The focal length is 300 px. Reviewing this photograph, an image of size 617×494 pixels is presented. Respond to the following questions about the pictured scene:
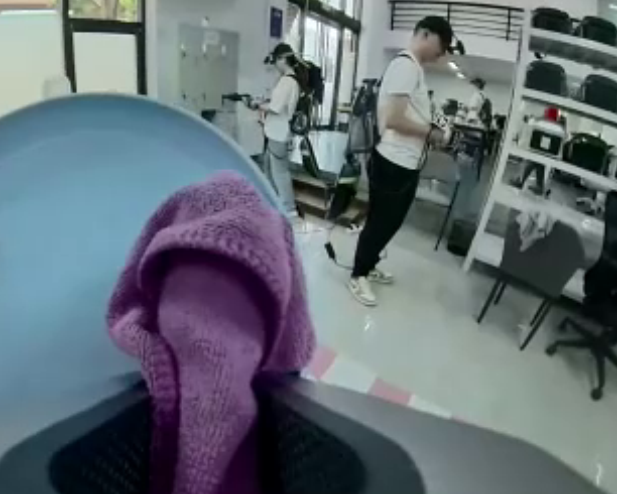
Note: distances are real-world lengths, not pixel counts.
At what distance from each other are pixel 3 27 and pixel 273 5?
154.04 inches

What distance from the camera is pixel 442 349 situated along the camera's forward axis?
1773 millimetres

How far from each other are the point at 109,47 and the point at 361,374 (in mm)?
4046

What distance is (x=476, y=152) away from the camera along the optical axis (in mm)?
5013

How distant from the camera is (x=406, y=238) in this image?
3.012m

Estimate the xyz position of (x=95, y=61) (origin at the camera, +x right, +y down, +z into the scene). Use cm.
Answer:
(-232.2, -217.6, 255.2)

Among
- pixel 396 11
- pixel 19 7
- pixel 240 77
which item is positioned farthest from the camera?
pixel 396 11

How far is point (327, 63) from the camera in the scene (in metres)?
6.194

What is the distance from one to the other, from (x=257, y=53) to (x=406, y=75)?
3.650m

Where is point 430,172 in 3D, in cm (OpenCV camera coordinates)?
(118.9, -69.0, 294.7)

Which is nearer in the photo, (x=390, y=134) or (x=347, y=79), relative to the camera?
(x=390, y=134)

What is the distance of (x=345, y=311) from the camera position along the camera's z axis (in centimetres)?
195.9

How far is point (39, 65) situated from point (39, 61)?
0.147 feet

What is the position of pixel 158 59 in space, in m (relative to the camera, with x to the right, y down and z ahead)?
(-1.688, -2.288, 2.960)

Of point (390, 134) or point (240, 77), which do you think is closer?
point (390, 134)

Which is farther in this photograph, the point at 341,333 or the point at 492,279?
the point at 492,279

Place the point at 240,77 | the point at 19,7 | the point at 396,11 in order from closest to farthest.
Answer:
1. the point at 19,7
2. the point at 240,77
3. the point at 396,11

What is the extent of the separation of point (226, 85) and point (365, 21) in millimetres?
5398

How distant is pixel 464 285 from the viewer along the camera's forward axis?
7.964 ft

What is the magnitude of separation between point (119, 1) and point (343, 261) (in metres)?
3.827

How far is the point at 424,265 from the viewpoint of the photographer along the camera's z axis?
2623mm

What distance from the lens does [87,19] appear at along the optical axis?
2.254 metres

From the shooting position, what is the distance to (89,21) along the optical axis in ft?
7.490
